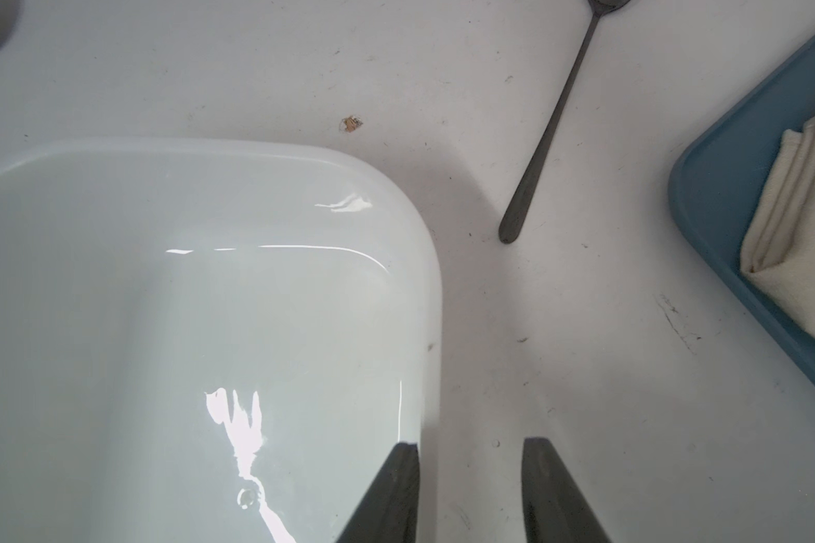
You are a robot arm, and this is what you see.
**Question:** From the jaws, how far left or right is the storage box near [166, 307]? Use a full sentence.
**Answer:** Laterally, the storage box near [166, 307] lies away from the gripper tips by 12.5 centimeters to the left.

**Question:** How far must you still advance to be level with the storage box near [166, 307]? Use a full sentence.
**Answer:** The forward distance from the fingertips along the approach axis to the storage box near [166, 307] is 6.4 centimeters.

